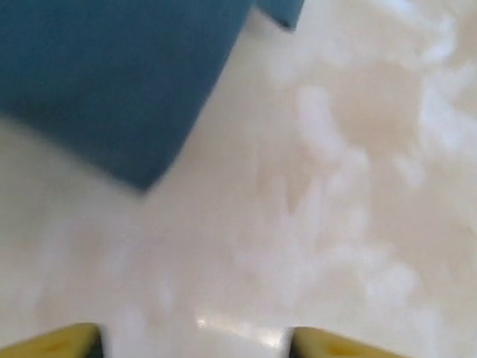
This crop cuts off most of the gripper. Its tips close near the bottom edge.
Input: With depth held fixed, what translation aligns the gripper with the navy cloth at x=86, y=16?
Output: left: 0.022 m, up: 0.061 m
